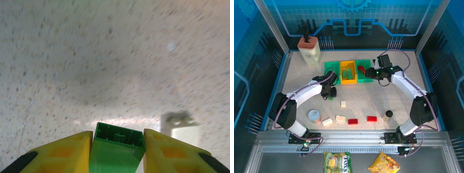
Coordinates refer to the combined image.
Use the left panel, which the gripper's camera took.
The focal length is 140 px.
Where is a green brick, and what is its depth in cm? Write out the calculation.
Location: (115, 153)
Edges: (92, 147), (141, 158)
Apparent size = √((141 - 92)² + (158 - 147)²) = 50 px
True size ≈ 3.0 cm
Depth = focal length · true size / apparent size = 140 · 3.0 / 50 = 8.4 cm
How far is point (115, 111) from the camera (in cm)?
15.5
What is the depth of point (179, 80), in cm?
15.2
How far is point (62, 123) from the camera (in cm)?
15.4
